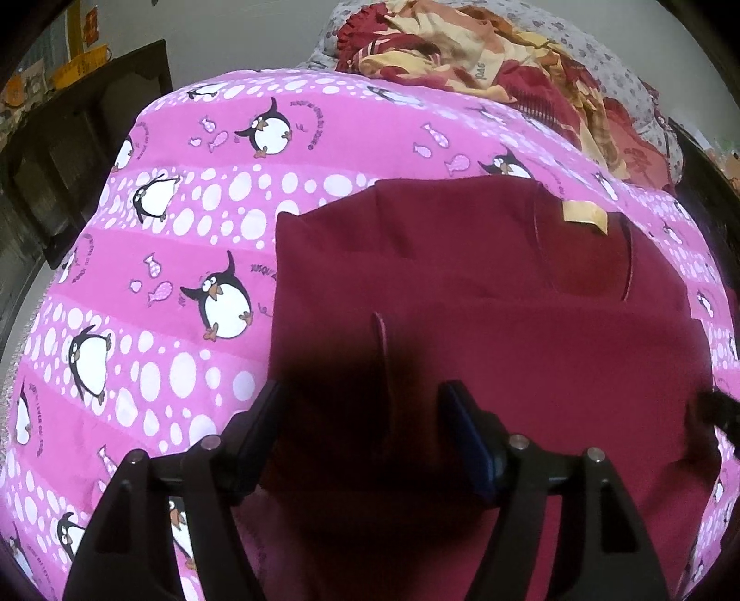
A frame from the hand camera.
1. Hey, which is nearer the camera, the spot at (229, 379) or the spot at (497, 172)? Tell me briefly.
The spot at (229, 379) is closest.
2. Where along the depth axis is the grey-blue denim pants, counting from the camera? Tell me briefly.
I can't find the grey-blue denim pants in this picture.
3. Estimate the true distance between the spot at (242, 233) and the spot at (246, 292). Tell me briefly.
roughly 4.5 centimetres
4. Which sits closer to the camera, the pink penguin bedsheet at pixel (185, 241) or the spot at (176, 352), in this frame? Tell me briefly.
The spot at (176, 352) is nearer the lens.
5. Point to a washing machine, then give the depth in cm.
I can't find the washing machine in this picture.
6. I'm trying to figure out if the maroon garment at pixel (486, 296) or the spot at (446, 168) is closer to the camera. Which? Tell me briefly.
The maroon garment at pixel (486, 296) is closer.
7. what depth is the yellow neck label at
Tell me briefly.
15.7 centimetres or so.
